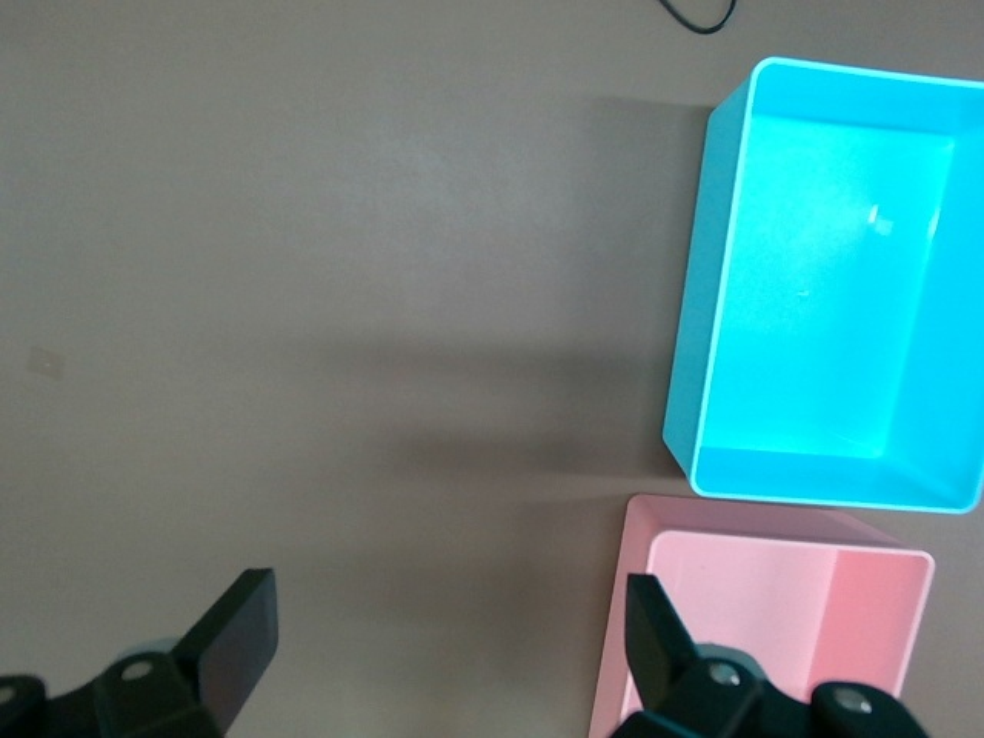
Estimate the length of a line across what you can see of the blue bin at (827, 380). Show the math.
Actual span ≈ 32.8 cm
Edges: (820, 503), (847, 68)
Span in pixels = √((847 − 820)² + (503 − 68)²) = 436 px
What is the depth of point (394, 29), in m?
0.487
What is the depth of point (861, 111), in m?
0.486
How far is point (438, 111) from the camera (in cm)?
50.0
